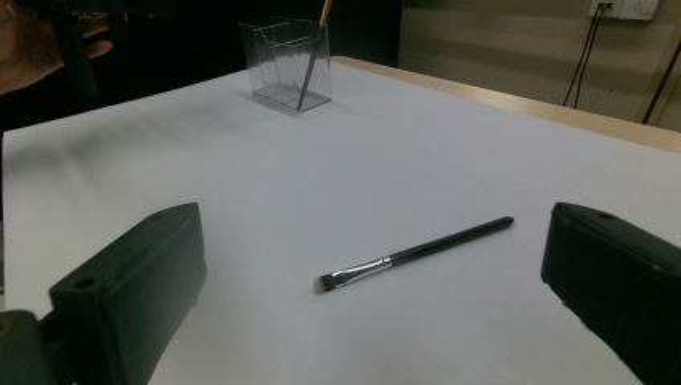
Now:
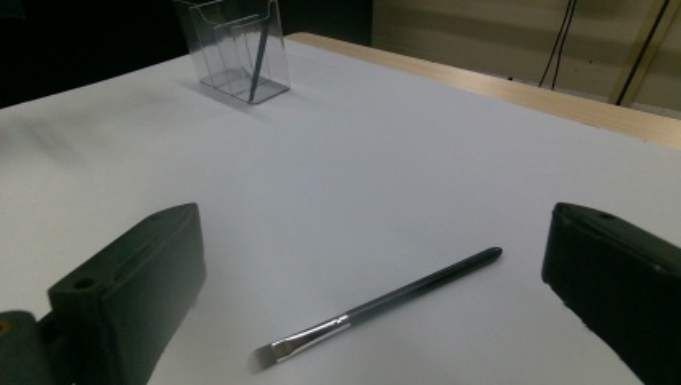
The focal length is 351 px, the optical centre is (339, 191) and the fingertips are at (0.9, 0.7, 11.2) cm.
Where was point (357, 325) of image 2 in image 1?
[397, 266]
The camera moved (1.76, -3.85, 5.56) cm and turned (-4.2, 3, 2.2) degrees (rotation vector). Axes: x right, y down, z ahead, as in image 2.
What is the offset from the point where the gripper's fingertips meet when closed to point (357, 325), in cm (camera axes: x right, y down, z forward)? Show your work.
Match in image 1: (397, 266)
Lens distortion: small
Corrected for the turn = (397, 266) rotated by (4.2, -3, -2.2) degrees = (380, 237)
Parallax in y = 237 - 325 = -88 px
Pixels from centre = 237 - 191 = 46 px
Depth = (focal length * move down - pixels from centre * move ahead) / parallax = (351 * (-3.85) - 46 * 5.56) / (-88) = (-1351.35 - 255.76) / (-88) = -1607.11 / (-88) = 18.3 cm
Right of the camera = (x - centre x) * depth / focal length = (357 - 339) * 18.3 / 351 = 0.9 cm
Down from the camera = (y - centre y) * depth / focal length = (325 - 191) * 18.3 / 351 = 7.0 cm
Offset = (right, down, depth) - fingertips = (0.9, 7.0, 18.3) - (0.9, 0.7, 11.2) = (0.0, 6.3, 7.1) cm
If I closed now, would that point be between the fingertips? no
